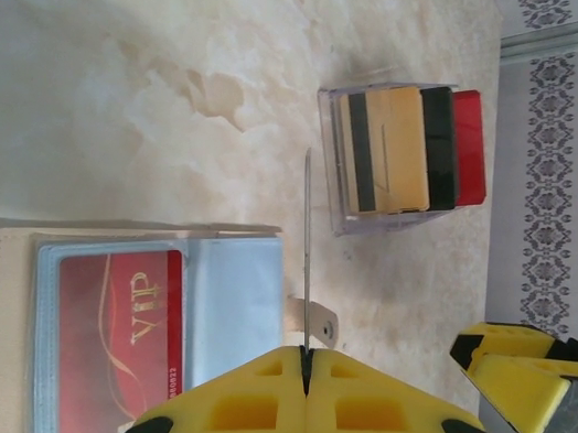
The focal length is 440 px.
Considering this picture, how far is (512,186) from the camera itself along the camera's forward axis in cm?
75.9

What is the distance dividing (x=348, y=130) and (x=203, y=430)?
0.28 meters

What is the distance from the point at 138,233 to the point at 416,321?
335 millimetres

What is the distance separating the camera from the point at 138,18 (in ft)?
0.64

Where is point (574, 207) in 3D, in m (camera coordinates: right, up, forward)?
(0.469, 0.014, 0.691)

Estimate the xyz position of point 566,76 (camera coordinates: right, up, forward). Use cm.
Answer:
(49.3, 24.9, 74.6)

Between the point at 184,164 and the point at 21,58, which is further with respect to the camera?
the point at 184,164

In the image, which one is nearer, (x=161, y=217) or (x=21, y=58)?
(x=21, y=58)

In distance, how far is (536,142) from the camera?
75.1cm

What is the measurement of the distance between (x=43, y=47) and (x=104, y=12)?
32 millimetres

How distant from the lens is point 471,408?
1.992 feet

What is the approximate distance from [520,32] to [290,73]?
0.70 metres

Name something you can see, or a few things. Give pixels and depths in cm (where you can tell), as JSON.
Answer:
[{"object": "stacked cards", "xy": [410, 149], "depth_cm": 30.5}, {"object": "dark card", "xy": [307, 244]}]

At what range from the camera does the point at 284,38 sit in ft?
0.90

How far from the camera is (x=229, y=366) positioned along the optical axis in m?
0.23

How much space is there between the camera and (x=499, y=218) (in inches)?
29.93

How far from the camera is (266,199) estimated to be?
262 mm

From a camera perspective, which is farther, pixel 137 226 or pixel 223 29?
pixel 223 29
